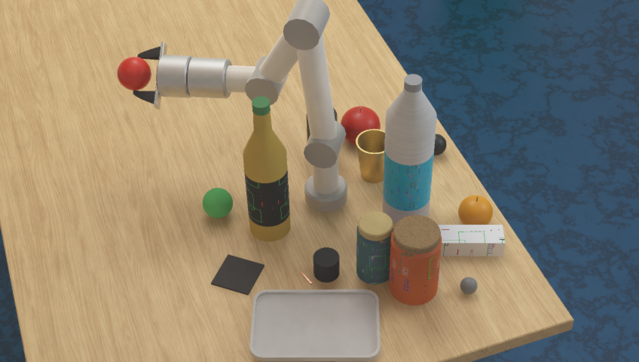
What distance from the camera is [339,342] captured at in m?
1.728

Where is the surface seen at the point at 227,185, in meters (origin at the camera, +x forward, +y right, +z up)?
(2.004, -0.177, -0.008)

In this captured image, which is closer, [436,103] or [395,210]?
[395,210]

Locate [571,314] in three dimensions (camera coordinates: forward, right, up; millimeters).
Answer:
(2848, 694, -366)

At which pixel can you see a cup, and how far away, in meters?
(371, 154), 1.934 meters

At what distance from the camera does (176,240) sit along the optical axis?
1902 millimetres

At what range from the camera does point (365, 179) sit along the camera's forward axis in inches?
78.74

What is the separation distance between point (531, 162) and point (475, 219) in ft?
4.824

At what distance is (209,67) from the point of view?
1.827m

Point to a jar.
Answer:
[414, 259]

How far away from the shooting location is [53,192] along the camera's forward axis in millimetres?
1998

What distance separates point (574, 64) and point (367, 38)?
60.07 inches

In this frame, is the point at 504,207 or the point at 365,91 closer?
the point at 365,91

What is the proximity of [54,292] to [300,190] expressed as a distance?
494 millimetres

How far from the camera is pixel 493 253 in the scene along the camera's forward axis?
1.854 meters

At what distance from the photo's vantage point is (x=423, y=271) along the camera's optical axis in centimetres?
171.7

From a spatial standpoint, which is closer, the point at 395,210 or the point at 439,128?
the point at 395,210

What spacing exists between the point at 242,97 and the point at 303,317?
608 mm

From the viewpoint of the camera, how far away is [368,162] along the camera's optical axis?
195.4 cm
